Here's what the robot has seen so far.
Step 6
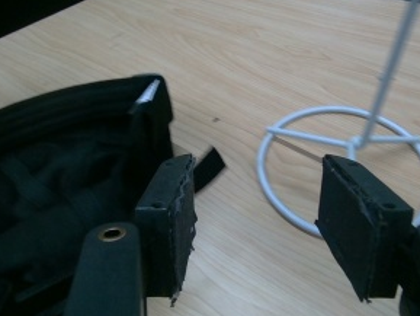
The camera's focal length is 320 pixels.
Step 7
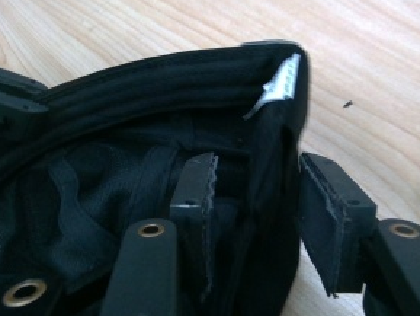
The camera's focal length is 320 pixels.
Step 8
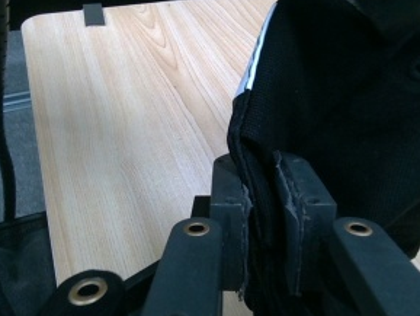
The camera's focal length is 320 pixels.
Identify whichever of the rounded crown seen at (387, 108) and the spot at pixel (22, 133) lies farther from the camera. the spot at pixel (22, 133)
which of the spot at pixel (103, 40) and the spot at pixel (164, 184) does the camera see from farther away the spot at pixel (103, 40)
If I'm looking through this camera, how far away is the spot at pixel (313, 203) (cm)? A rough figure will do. about 7 cm
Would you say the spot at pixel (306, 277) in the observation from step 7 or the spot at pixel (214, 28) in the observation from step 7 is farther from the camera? the spot at pixel (214, 28) in the observation from step 7
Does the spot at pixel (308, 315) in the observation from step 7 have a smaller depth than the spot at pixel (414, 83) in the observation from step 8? nope
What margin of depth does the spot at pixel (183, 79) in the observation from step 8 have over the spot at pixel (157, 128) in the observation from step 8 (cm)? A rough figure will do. about 4 cm
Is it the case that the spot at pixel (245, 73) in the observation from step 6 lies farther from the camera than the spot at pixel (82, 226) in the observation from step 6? yep
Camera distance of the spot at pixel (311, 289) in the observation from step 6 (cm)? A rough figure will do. about 19 cm
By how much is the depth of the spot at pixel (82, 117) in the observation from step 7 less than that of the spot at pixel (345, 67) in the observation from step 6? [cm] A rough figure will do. 17 cm
